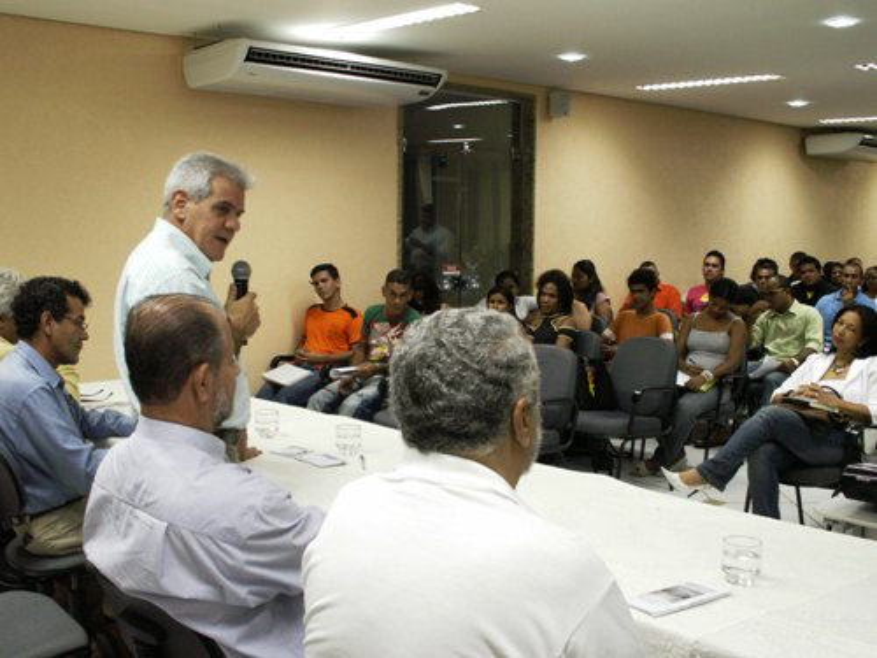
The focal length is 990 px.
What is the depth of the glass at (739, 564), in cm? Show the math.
Endpoints: (741, 534), (741, 586)
Real span ≈ 10.3 cm
Span in the image = 586 - 534 = 52 px
Distance from the camera = focal length × real span / span in the image = 990 × 10.3 / 52 = 196.1 cm
